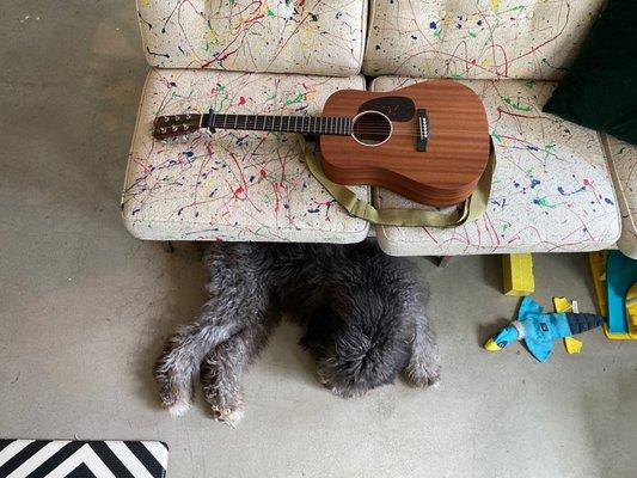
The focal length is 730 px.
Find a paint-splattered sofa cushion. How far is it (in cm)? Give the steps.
Pixel: (232, 165)
Edge pixels: (132, 151), (368, 191)
Size in pixels = sqrt((368 - 132)**2 + (191 - 151)**2) = 239 px
Actual size ~ 69.0 cm
Depth = focal length * actual size / size in pixels = 730 * 69.0 / 239 = 210.8 cm
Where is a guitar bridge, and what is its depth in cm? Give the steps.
Pixel: (422, 130)
Edge pixels: (422, 151), (423, 109)
Size in pixels = sqrt((423 - 422)**2 + (151 - 109)**2) = 42 px
Actual size ~ 11.8 cm
Depth = focal length * actual size / size in pixels = 730 * 11.8 / 42 = 205.1 cm
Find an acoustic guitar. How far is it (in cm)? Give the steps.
Pixel: (383, 138)
Edge pixels: (155, 121), (488, 147)
Size in pixels = sqrt((488 - 155)**2 + (147 - 121)**2) = 334 px
Actual size ~ 94.3 cm
Depth = focal length * actual size / size in pixels = 730 * 94.3 / 334 = 206.1 cm
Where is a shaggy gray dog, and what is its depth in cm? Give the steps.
Pixel: (317, 299)
Edge pixels: (166, 342), (424, 304)
Size in pixels = sqrt((424 - 166)**2 + (342 - 304)**2) = 261 px
Actual size ~ 82.4 cm
Depth = focal length * actual size / size in pixels = 730 * 82.4 / 261 = 230.5 cm
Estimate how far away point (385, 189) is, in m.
2.147
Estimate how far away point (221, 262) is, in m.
2.371
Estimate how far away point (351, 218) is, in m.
2.097
